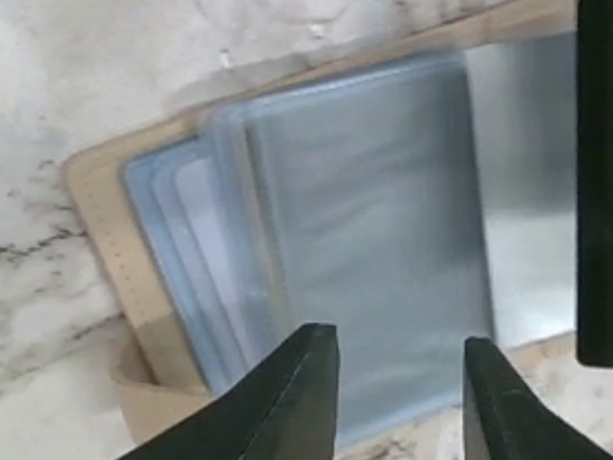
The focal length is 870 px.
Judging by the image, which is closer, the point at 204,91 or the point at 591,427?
the point at 204,91

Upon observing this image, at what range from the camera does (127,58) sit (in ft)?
0.613

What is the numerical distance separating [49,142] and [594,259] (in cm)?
11.5

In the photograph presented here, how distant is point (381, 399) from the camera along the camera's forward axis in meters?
0.225

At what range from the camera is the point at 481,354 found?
125 mm

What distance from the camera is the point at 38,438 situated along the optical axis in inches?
8.26

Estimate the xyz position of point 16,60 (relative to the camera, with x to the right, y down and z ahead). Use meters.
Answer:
(-0.056, -0.033, 0.180)

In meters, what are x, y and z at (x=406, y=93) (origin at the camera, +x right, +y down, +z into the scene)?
(0.023, -0.031, 0.199)

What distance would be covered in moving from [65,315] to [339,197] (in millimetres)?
67

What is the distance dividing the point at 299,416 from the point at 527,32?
136 millimetres

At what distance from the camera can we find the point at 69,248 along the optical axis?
197 millimetres

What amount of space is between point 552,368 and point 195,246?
0.397ft

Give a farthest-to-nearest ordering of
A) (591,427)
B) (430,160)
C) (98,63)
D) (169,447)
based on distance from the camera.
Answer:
(591,427), (430,160), (98,63), (169,447)

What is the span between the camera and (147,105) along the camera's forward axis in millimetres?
191

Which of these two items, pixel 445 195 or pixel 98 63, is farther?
pixel 445 195

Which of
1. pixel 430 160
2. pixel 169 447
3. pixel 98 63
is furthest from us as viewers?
pixel 430 160

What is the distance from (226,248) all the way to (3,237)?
46 millimetres

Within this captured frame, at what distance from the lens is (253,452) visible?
0.092 m

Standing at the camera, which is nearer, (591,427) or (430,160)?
(430,160)

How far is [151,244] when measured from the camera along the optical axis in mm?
199

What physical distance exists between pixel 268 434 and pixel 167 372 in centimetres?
11.6

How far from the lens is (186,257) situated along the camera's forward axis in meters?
0.201

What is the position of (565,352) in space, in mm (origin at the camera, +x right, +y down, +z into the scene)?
(79, 38, 257)
